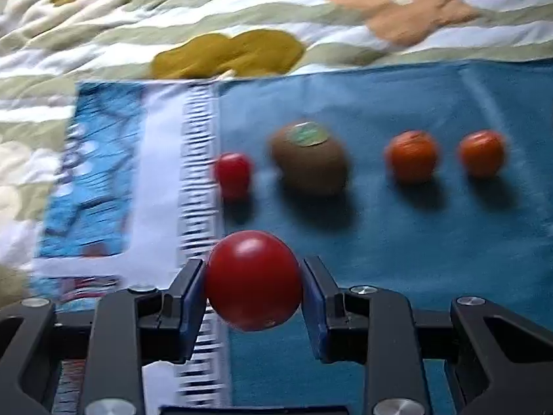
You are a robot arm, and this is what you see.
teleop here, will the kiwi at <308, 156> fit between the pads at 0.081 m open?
Yes
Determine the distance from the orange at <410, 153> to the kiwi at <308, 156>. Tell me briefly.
~0.074 m
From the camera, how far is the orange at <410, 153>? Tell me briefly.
The camera is 0.332 m from the orange at <410, 153>.
